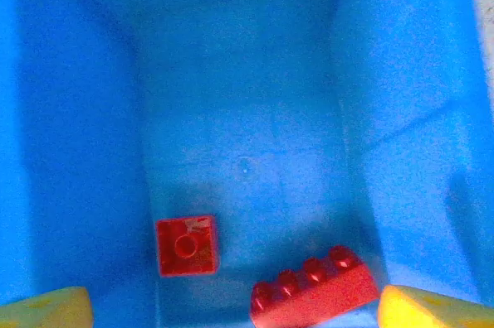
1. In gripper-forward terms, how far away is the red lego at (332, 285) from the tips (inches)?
2.1 inches
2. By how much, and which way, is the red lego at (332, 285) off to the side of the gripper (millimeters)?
50 millimeters right
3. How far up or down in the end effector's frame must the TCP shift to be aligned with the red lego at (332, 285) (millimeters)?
45 millimeters down
